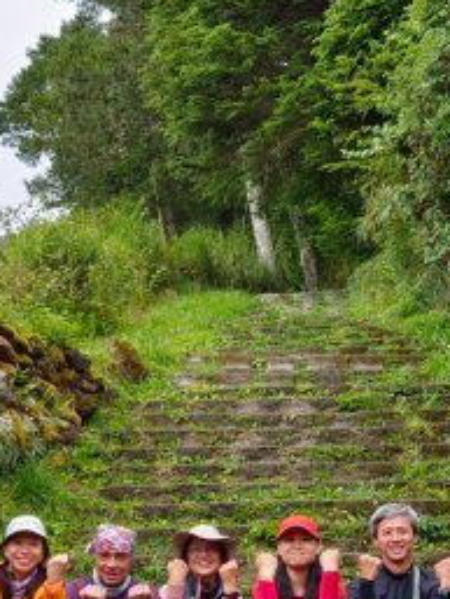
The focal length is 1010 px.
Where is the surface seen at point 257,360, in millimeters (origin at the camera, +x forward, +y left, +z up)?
(10166, -325, -617)

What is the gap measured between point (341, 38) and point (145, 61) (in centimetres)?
670

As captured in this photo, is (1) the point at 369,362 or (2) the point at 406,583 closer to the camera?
(2) the point at 406,583

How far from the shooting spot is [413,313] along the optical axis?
1127 centimetres

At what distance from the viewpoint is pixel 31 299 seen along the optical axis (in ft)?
31.7

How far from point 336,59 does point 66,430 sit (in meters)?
8.25

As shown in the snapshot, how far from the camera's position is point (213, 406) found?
8652 mm

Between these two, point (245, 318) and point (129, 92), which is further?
point (129, 92)

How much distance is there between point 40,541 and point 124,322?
7.69 m

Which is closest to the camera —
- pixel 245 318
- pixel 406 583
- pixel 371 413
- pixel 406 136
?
pixel 406 583

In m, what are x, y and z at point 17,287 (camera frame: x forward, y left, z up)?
(10.01, 2.06, 0.11)

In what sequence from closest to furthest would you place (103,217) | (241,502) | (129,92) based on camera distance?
(241,502)
(103,217)
(129,92)

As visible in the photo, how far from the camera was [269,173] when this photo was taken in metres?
16.8

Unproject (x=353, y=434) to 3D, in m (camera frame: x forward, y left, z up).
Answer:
(7.69, -0.98, -1.04)

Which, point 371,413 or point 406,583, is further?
point 371,413

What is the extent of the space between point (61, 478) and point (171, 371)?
3014 mm

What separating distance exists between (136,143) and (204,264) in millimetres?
4490

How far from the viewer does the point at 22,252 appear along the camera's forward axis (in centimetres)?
1088

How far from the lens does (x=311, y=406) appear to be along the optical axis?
8.40 m

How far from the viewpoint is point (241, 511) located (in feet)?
21.2

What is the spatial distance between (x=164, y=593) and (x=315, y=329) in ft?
25.4

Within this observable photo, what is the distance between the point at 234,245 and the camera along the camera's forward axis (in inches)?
726

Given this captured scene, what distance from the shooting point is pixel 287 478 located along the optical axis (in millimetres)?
7061
